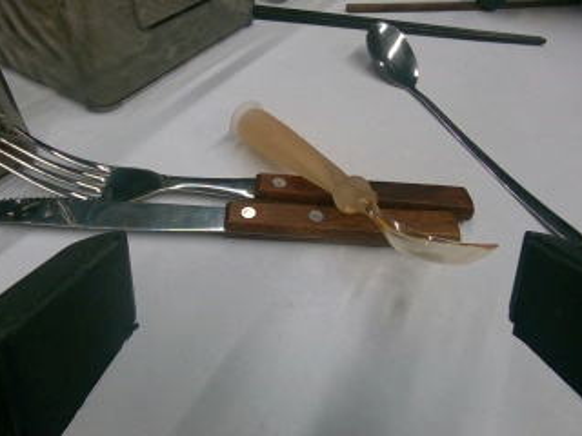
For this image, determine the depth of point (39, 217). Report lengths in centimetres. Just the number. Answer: 15.5
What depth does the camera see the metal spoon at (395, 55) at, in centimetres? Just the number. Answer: 25.5
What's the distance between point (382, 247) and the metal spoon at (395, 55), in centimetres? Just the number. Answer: 14.9
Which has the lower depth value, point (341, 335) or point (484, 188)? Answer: point (341, 335)
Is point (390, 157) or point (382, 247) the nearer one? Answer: point (382, 247)
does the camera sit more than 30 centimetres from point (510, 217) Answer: No
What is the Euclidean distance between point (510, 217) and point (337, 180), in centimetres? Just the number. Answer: 9.1
